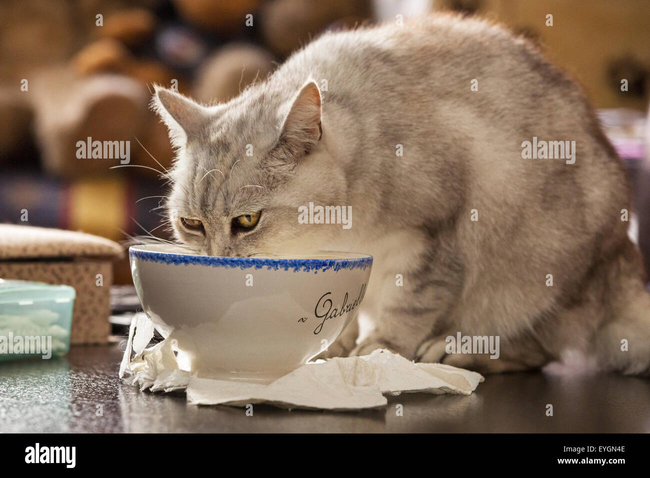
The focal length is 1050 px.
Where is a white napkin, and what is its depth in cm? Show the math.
Pixel: (294, 384)
Edges: (119, 371), (476, 387)
Apparent size = √((476 - 119)² + (387 - 371)²) = 357 px
Actual size ≈ 20.8 cm
Distance from the camera = focal length × actual size / apparent size = 1050 × 20.8 / 357 = 61.2 cm
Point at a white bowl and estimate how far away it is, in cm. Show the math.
Pixel: (249, 307)
Edges: (140, 301), (357, 309)
Apparent size = √((357 - 140)² + (309 - 301)²) = 217 px
Actual size ≈ 12.5 cm
Distance from the camera = focal length × actual size / apparent size = 1050 × 12.5 / 217 = 60.5 cm
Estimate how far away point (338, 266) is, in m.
0.610
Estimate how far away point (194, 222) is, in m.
0.779
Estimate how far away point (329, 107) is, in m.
0.844
